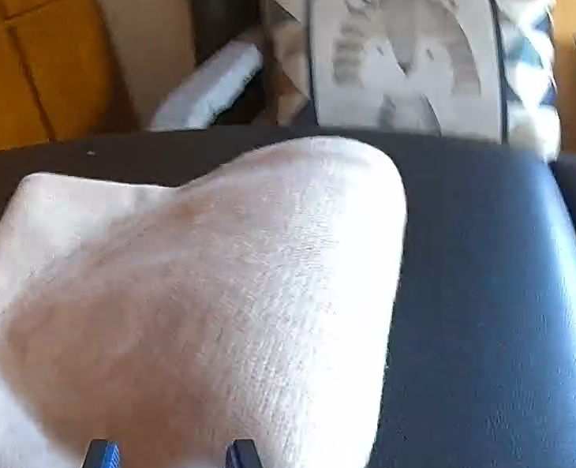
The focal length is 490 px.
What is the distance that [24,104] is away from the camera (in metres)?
0.951

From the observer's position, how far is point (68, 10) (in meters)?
1.072

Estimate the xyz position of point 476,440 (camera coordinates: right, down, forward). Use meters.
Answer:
(0.090, 0.087, 0.195)

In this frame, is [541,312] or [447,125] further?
[447,125]

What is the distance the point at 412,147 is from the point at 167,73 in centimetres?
105.4

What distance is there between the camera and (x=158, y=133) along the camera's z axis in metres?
0.521

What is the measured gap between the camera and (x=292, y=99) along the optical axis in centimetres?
83.8

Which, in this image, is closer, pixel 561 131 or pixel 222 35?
pixel 561 131

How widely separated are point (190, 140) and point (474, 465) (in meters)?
0.408

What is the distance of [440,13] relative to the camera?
0.734 m

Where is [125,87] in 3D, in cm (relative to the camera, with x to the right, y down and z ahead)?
(-45.9, -45.1, 135.9)

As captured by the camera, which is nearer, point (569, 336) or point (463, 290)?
point (569, 336)

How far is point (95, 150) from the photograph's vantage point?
1.694 feet

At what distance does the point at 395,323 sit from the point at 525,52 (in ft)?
2.204

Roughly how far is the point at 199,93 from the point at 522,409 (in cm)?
57.7

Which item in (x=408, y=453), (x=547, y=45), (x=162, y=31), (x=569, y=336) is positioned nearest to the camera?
(x=408, y=453)

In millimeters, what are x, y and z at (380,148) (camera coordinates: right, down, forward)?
(86, -78, 434)

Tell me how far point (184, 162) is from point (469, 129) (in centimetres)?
51.2

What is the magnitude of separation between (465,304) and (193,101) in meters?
0.482

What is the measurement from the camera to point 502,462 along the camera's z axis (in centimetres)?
18.4

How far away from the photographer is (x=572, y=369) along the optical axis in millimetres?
220

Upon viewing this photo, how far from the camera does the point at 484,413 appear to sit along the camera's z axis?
0.676ft

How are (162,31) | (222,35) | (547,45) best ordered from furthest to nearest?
(162,31) → (222,35) → (547,45)
